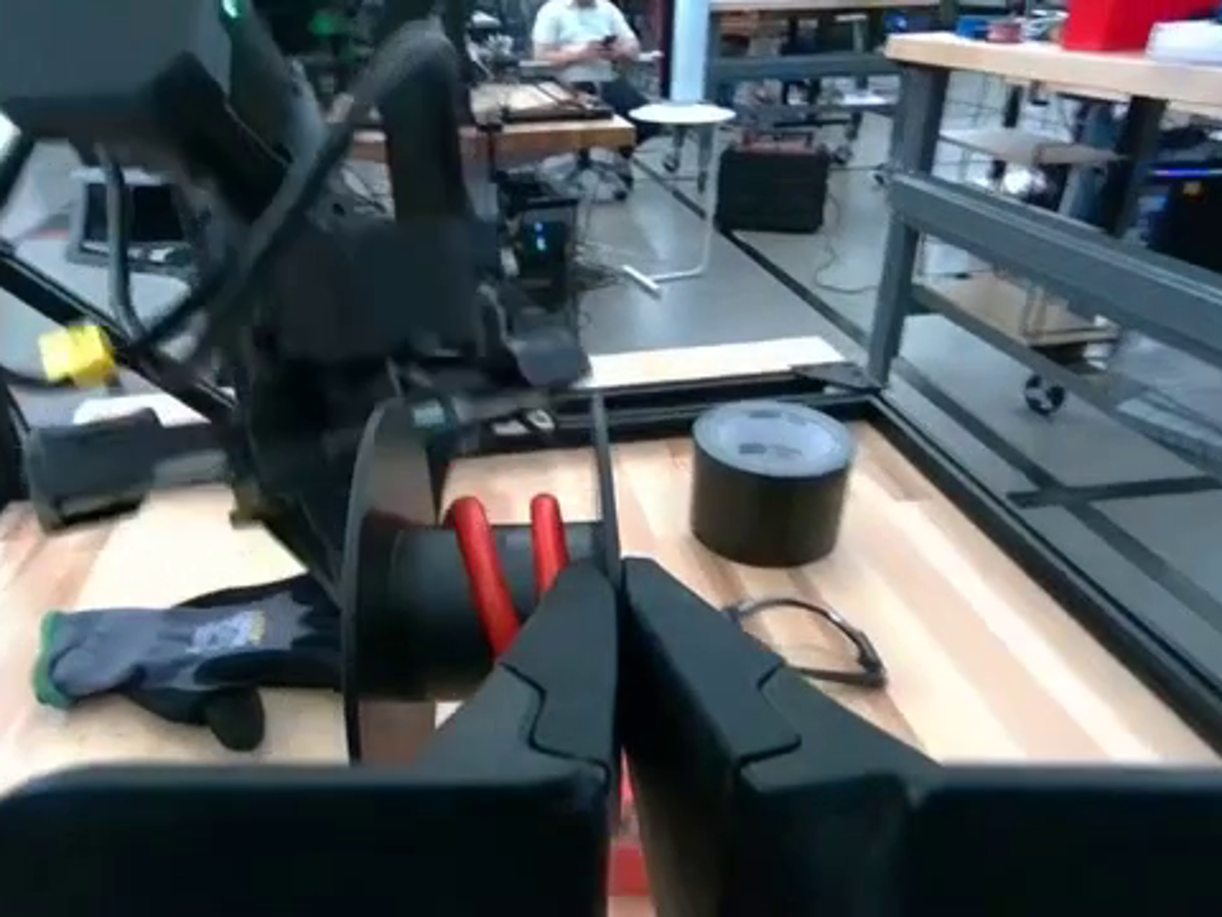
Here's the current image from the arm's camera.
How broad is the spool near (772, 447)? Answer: About 0.099 metres
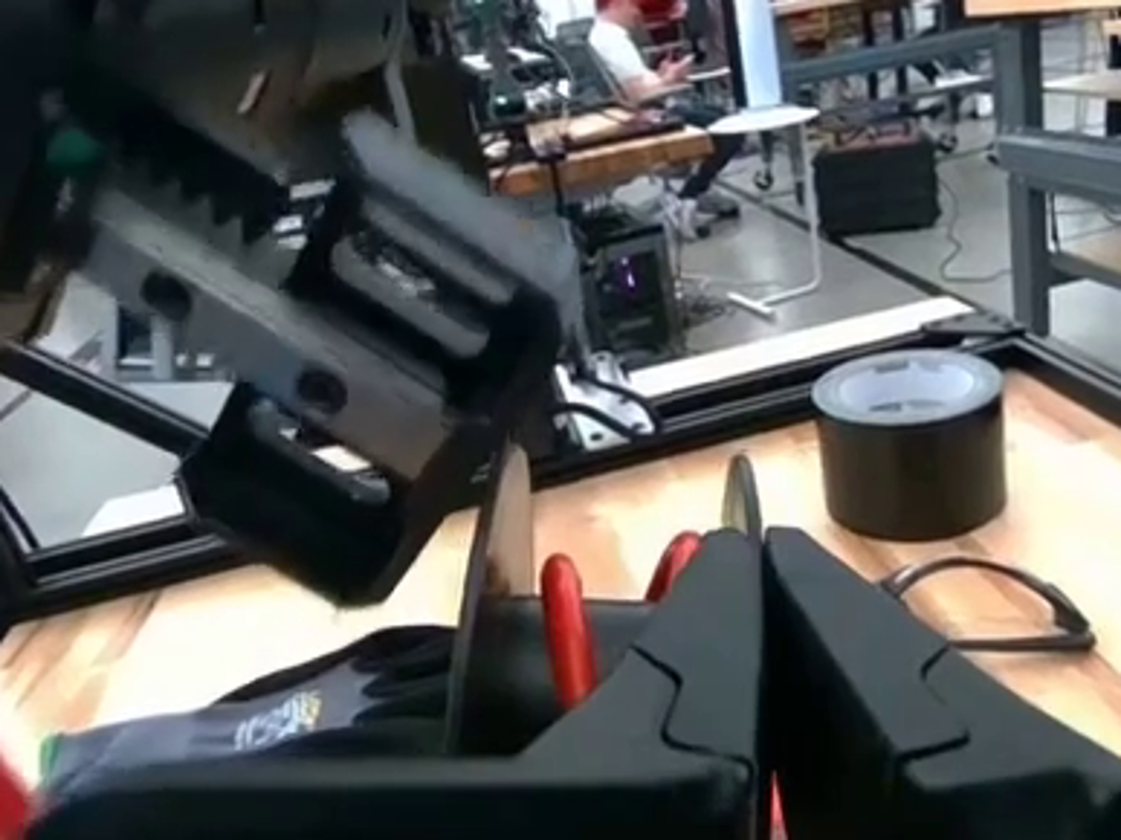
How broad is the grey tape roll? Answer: About 0.098 metres
